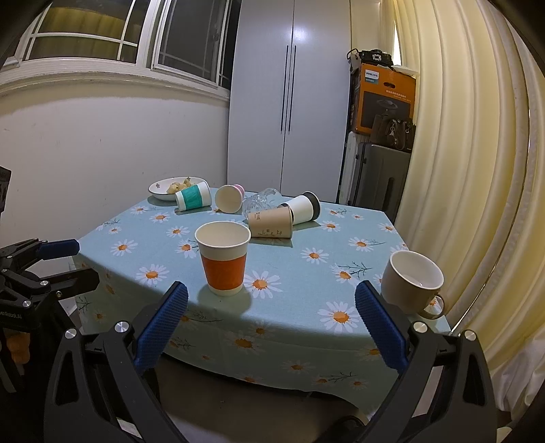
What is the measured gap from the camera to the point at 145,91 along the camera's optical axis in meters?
0.707

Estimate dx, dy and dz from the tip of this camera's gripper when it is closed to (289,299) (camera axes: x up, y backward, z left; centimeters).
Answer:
(-6.9, -16.3, -2.8)

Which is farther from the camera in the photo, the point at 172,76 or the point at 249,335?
the point at 172,76

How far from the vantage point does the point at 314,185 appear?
1.746 m

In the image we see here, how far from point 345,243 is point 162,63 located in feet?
4.064

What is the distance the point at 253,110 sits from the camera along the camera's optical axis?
1564 millimetres

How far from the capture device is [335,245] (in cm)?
43.4

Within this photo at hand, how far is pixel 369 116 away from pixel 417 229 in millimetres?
806

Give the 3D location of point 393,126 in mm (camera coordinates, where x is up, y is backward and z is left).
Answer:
(608, -1010, -755)

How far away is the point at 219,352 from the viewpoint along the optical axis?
312 mm

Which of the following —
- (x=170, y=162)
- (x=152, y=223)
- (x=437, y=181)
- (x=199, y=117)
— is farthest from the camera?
(x=199, y=117)

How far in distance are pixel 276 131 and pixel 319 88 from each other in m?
0.520

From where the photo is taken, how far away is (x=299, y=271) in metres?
0.352

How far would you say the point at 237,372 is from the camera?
341mm

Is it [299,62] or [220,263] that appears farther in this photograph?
[299,62]

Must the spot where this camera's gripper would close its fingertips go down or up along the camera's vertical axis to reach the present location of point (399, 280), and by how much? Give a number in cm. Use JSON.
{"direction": "down", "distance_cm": 3.7}

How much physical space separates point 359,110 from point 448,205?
848 millimetres

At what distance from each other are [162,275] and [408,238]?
53.19 inches

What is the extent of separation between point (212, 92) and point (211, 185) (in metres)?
0.751

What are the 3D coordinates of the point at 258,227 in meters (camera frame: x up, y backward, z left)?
(-0.002, -0.418, 0.022)

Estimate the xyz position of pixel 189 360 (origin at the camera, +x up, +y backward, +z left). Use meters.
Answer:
(-0.289, -0.362, 0.173)

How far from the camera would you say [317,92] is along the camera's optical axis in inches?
55.01

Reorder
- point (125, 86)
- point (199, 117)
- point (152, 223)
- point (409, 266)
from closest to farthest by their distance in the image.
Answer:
point (409, 266), point (152, 223), point (125, 86), point (199, 117)

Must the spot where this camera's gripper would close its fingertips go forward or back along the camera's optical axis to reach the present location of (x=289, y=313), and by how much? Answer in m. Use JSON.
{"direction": "forward", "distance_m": 0.138}

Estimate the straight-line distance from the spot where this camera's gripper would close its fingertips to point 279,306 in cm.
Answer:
16.7

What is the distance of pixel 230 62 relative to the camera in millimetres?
1423

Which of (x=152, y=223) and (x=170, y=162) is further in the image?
(x=170, y=162)
